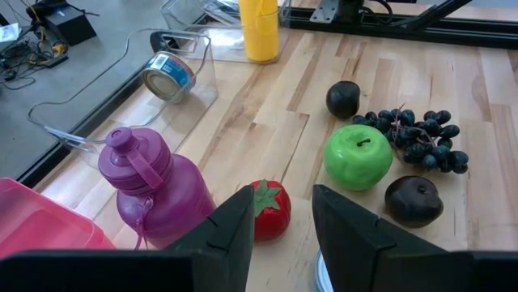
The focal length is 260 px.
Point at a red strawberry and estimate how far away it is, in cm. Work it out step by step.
Pixel: (269, 208)
Edges: (269, 180), (274, 239)
Size in pixels = √((274 - 269)² + (239 - 180)²) = 59 px
Physical size ≈ 6.3 cm
Depth = focal length · physical size / size in pixels = 260 · 6.3 / 59 = 27.8 cm
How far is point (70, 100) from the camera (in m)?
2.088
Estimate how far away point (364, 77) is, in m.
0.493
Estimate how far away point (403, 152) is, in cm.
36.3
